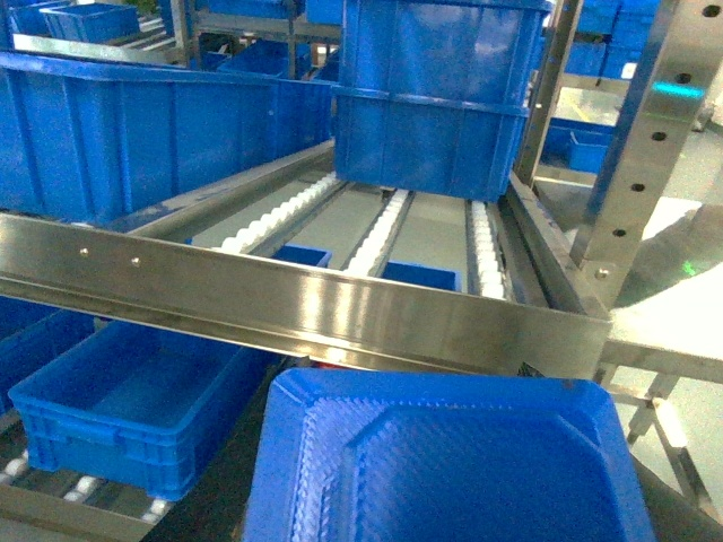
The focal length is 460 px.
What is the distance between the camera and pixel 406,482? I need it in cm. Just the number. 6.4
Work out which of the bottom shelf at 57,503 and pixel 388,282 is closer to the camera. pixel 388,282
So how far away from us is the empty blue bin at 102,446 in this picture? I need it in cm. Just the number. 77.2
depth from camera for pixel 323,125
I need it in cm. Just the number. 115.3
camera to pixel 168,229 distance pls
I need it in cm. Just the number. 50.9
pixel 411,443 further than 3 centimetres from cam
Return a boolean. true
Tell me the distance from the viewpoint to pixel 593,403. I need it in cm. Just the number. 7.0
